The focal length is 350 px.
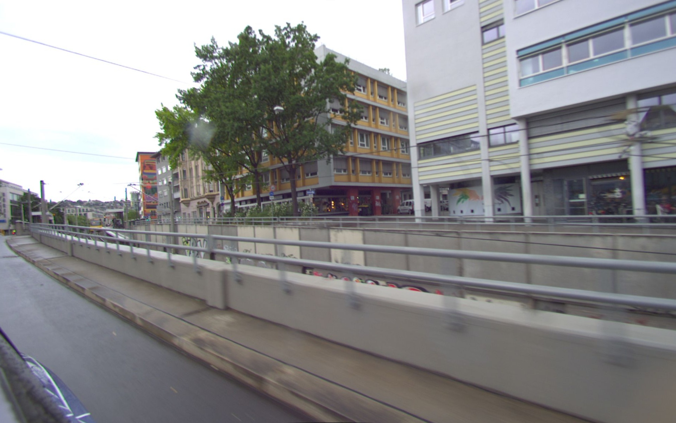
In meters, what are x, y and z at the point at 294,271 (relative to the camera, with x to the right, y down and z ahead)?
(-1.82, 2.85, 16.81)

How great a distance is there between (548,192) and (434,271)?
591 inches

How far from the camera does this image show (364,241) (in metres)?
13.8

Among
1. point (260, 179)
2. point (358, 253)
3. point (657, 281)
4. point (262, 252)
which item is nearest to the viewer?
point (657, 281)

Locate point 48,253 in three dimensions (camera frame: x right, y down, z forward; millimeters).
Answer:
(-10776, 1608, 13297)

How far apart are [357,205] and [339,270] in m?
27.1

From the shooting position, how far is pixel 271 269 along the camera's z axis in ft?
59.6

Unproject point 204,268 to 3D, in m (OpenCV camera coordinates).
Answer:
(-8.76, 3.83, 23.96)

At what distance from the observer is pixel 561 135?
18849 mm

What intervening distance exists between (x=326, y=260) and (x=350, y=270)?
4.89ft

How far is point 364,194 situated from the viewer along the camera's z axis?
5059cm

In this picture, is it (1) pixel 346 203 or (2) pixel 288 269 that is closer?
(2) pixel 288 269

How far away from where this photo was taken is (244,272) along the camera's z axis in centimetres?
2009

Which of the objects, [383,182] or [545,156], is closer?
[545,156]

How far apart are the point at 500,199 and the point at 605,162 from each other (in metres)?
6.55

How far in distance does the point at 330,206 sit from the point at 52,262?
41821 mm

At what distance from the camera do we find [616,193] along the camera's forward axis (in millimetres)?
18064

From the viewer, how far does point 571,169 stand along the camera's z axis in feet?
63.5

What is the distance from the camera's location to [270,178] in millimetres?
46948

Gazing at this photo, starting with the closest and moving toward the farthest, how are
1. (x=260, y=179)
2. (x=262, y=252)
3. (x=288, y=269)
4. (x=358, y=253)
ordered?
(x=358, y=253) → (x=288, y=269) → (x=262, y=252) → (x=260, y=179)

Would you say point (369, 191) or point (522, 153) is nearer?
point (522, 153)

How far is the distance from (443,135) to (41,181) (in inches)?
1043

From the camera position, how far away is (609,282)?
8631 mm
